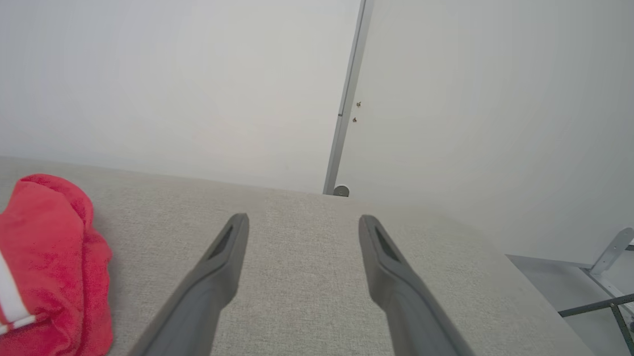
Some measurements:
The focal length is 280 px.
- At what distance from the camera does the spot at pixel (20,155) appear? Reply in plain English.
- Relative to the camera, the spot at pixel (20,155) sits at a depth of 63.1 centimeters.
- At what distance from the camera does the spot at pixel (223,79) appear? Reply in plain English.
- Relative to the camera, the spot at pixel (223,79) sits at a depth of 58.7 centimeters.
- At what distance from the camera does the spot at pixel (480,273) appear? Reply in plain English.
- Relative to the camera, the spot at pixel (480,273) sits at a depth of 34.4 centimeters.
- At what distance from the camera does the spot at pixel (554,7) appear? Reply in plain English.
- Relative to the camera, the spot at pixel (554,7) sits at a depth of 62.2 centimeters.
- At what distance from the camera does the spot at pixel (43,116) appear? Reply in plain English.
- Relative to the camera, the spot at pixel (43,116) sits at a depth of 59.7 centimeters.
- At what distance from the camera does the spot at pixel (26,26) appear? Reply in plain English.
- Relative to the camera, the spot at pixel (26,26) sits at a depth of 52.0 centimeters.
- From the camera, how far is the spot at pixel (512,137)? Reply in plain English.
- The distance between the lens and the spot at pixel (512,137) is 74.0 centimeters.
